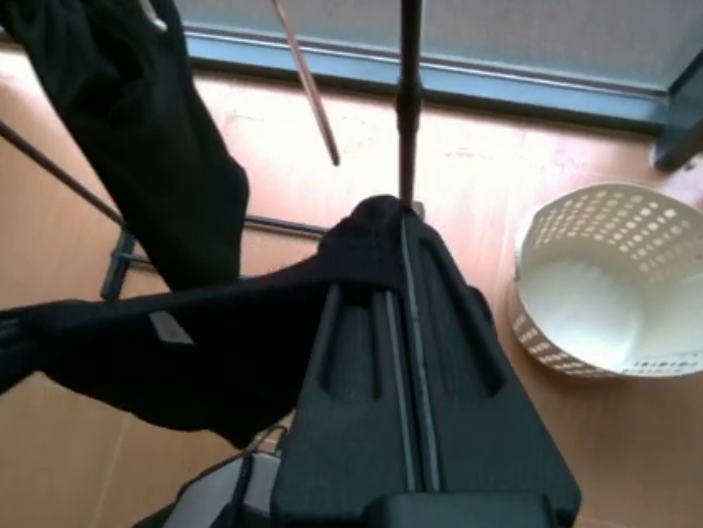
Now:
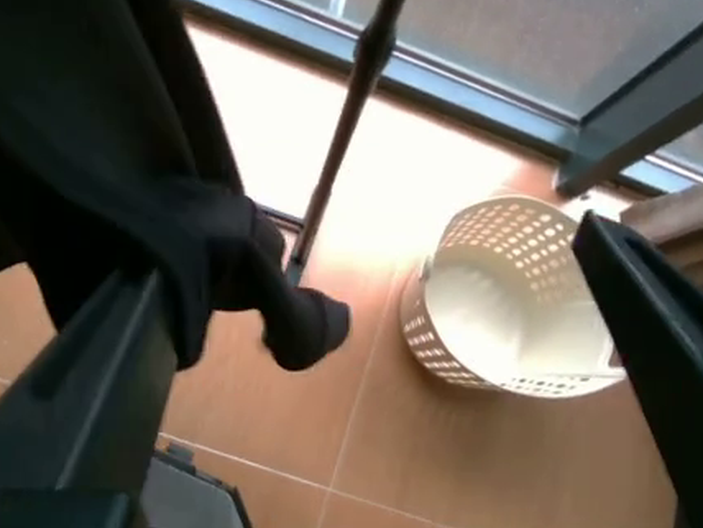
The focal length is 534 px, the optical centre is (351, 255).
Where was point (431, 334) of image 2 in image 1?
[534, 331]
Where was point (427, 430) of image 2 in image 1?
[555, 424]
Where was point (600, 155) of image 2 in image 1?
[693, 122]
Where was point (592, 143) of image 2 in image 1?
[684, 111]
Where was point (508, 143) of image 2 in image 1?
[593, 130]
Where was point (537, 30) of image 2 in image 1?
[598, 16]
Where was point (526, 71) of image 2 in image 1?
[597, 57]
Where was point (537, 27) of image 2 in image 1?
[597, 14]
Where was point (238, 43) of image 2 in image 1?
[321, 95]
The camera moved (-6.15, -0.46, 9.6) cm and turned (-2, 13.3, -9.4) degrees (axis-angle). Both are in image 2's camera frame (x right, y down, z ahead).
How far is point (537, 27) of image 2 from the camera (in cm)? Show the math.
In image 1: (597, 14)
Lens distortion: small
With the camera's turn undone = (597, 14) rotated by (2, -13.3, 9.4) degrees = (496, 43)
Disparity in x = 496 - 537 = -41 px
Pixels from centre = 496 - 351 = 145 px
Depth = (focal length * move right - pixels from centre * move ahead) / disparity = (534 * (-6.15) - 145 * 9.6) / (-41) = (-3284.1 - 1392) / (-41) = -4676.1 / (-41) = 114.1 cm
